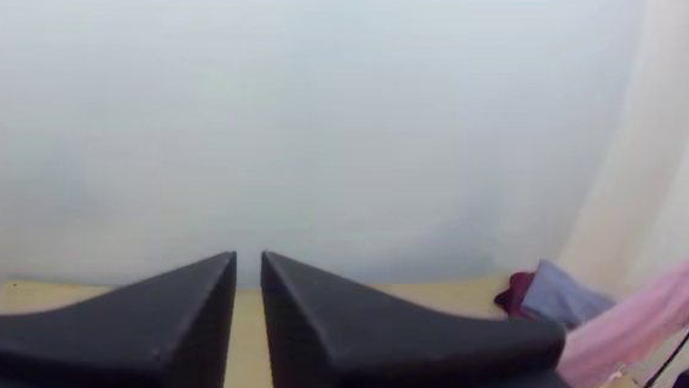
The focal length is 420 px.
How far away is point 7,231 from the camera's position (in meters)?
0.510

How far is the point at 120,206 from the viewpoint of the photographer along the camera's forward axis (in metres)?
0.575

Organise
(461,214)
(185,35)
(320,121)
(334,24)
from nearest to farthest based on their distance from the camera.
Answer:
1. (185,35)
2. (334,24)
3. (320,121)
4. (461,214)

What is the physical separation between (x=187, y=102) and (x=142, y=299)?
53.9 centimetres

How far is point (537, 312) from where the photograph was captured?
2.557 ft

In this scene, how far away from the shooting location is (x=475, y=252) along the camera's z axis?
975mm

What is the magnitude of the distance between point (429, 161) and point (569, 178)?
52.7 centimetres

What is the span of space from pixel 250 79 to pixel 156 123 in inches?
5.93

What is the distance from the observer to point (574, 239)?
3.943ft

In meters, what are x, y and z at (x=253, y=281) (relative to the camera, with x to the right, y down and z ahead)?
(-0.163, 0.162, 0.747)

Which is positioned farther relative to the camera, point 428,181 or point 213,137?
point 428,181

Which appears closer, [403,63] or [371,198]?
[403,63]

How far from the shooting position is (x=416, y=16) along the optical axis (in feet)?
2.053

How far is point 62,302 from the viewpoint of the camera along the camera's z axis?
1.809ft

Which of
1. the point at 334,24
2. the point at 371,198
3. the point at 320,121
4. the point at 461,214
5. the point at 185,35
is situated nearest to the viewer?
the point at 185,35

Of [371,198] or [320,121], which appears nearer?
[320,121]

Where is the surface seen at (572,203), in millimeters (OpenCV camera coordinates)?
(672, 42, 1089)

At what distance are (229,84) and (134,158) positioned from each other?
178 millimetres

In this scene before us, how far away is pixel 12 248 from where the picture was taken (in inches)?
20.69

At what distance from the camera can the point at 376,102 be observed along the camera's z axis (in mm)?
669

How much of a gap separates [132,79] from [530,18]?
0.734m

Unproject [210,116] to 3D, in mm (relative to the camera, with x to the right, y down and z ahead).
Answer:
(-190, -111, 569)

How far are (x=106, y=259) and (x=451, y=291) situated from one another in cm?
70.4
